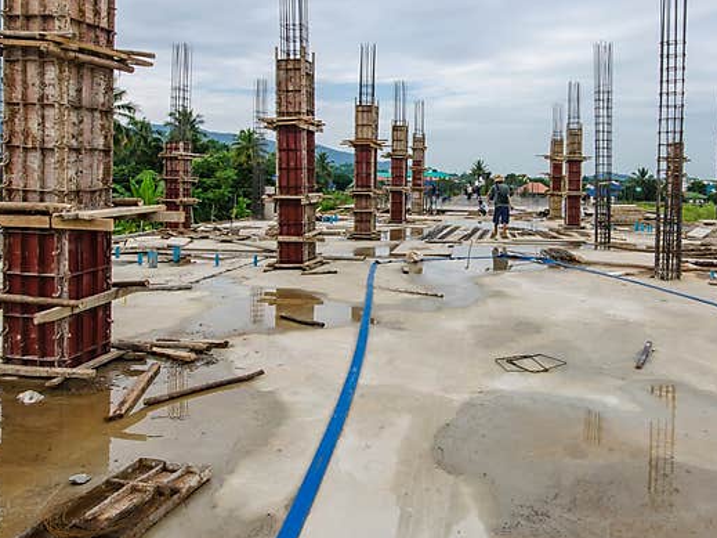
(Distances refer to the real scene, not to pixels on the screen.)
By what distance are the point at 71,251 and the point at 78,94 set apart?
199 centimetres

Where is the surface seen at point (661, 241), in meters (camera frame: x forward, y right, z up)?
(18.94, 8.88, 0.82)

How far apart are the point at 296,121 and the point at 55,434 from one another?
1263cm

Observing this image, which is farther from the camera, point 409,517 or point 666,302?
point 666,302

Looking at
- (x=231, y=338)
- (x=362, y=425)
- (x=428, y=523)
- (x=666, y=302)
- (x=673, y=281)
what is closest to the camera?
(x=428, y=523)

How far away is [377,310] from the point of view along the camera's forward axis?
12.7m

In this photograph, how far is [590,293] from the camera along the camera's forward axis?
47.6 ft

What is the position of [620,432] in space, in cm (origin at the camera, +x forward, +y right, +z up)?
(651, 265, -165)

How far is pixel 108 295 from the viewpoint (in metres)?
9.45

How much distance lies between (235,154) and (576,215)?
74.7 ft

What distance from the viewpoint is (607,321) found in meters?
11.6

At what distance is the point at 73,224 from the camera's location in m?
8.75

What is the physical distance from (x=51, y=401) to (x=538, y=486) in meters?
5.57

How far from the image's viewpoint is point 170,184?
27.6 meters

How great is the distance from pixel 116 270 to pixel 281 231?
4.38 meters

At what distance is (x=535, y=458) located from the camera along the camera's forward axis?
5980 millimetres

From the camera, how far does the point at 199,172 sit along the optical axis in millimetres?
40199

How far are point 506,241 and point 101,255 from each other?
19.5m

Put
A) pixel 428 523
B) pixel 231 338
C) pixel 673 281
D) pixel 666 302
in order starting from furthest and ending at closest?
1. pixel 673 281
2. pixel 666 302
3. pixel 231 338
4. pixel 428 523

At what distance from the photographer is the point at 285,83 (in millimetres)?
18611

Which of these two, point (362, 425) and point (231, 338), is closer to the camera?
point (362, 425)

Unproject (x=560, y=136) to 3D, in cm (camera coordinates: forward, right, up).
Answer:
(3803, 1160, 762)

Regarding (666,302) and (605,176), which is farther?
(605,176)
